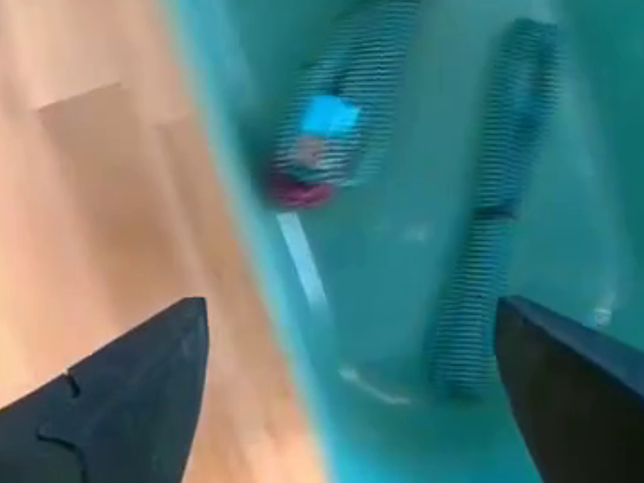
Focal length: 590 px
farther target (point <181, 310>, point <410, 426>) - point <410, 426>
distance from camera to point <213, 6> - 233 millimetres
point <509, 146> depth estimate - 254 millimetres
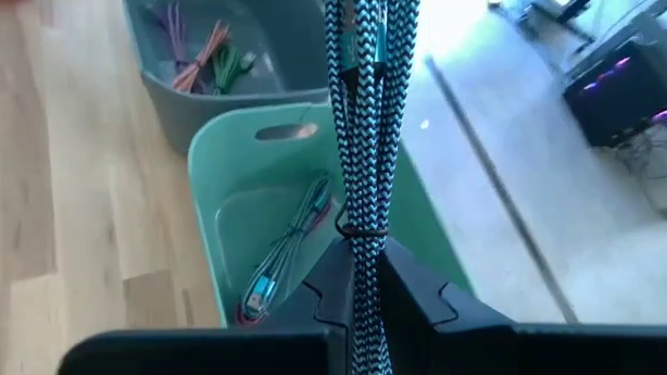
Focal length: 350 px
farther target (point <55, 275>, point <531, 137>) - point <531, 137>
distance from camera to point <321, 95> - 305 millimetres
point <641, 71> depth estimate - 2020 millimetres
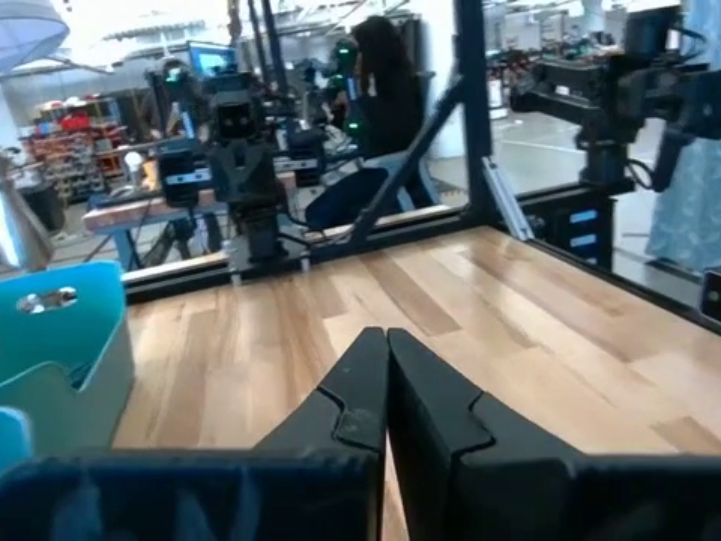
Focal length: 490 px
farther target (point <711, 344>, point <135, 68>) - point <135, 68>
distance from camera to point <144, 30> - 4215 millimetres
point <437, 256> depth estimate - 729 millimetres
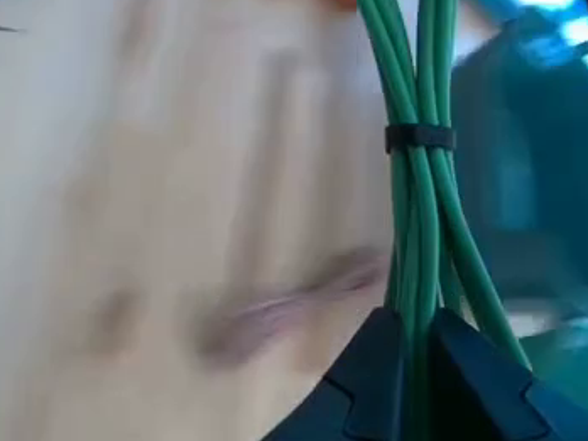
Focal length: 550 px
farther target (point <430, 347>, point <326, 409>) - point <430, 347>
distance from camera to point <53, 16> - 313 millimetres
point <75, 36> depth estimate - 318 millimetres
